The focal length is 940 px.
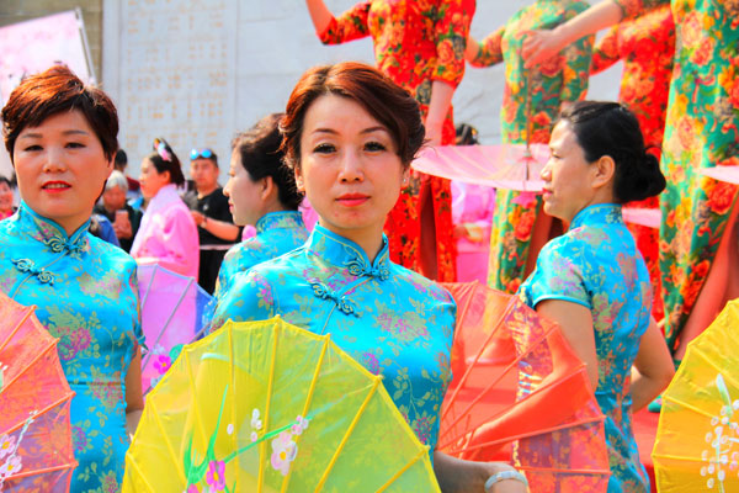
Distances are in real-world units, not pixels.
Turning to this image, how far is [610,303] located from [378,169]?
0.93 metres

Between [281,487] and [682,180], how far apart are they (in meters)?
3.24

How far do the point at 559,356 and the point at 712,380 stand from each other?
304 mm

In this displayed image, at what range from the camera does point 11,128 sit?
2.02m

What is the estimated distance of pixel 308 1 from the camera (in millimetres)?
4668

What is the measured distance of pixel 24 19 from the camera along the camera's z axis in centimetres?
1078

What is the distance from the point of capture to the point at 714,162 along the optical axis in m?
3.88

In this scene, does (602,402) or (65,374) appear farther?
(602,402)

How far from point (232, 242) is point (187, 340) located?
3.74 metres

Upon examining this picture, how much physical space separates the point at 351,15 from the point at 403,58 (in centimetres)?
54

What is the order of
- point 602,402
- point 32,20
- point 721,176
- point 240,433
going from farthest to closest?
point 32,20 > point 721,176 > point 602,402 > point 240,433

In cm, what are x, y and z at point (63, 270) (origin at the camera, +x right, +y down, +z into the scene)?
(-66, 5, 201)

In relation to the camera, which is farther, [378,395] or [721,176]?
[721,176]

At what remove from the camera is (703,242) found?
3.94m

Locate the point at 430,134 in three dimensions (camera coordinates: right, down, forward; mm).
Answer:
(285, -520, 4375)

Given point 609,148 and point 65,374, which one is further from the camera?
point 609,148

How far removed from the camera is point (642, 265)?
2.45 metres

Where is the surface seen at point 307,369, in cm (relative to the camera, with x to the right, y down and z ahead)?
(-8, 16, 126)

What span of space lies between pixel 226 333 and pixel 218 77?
8789 mm

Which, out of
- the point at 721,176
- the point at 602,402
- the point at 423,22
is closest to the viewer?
the point at 602,402

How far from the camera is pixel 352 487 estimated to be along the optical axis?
1.20 m

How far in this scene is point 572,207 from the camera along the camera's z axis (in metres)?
2.55

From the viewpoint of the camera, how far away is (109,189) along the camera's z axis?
677cm
